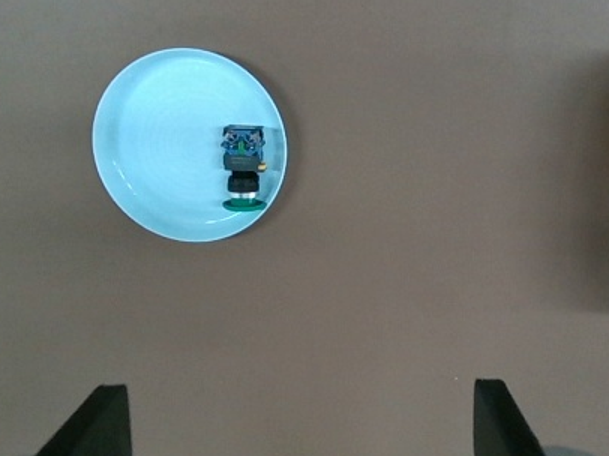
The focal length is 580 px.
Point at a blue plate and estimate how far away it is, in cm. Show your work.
Pixel: (162, 116)
Edges: (93, 144), (285, 144)
Size in pixels = 285 − 93 = 192 px
Real size ≈ 18.3 cm
Depth = focal length × real size / size in pixels = 580 × 18.3 / 192 = 55.3 cm
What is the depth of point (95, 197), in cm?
58.0
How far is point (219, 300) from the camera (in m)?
0.600
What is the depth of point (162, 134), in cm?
56.0
